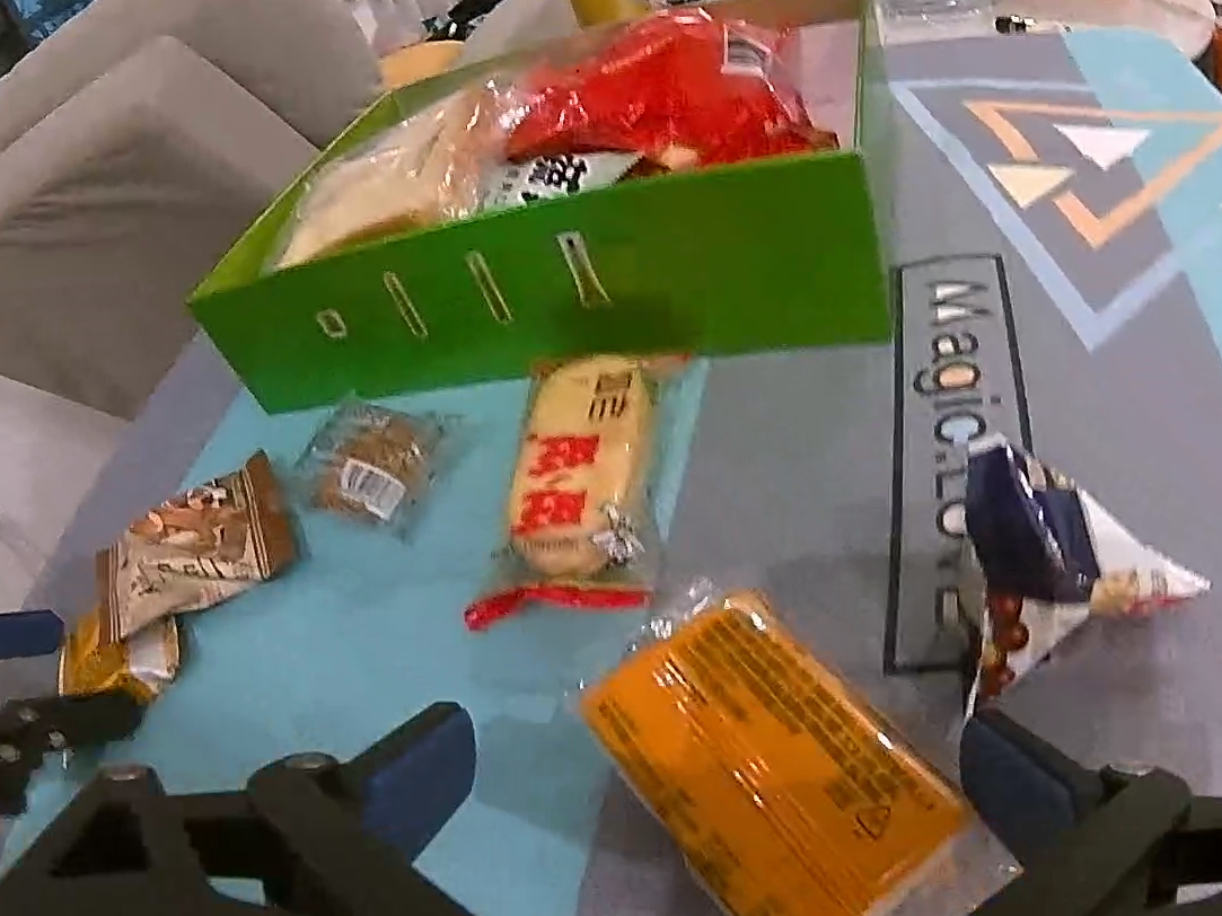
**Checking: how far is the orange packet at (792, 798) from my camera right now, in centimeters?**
13.5 cm

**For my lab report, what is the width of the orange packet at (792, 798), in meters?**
0.041 m

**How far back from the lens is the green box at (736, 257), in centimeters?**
24.1 cm

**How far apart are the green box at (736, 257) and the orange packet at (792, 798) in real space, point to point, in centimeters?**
16.3 cm

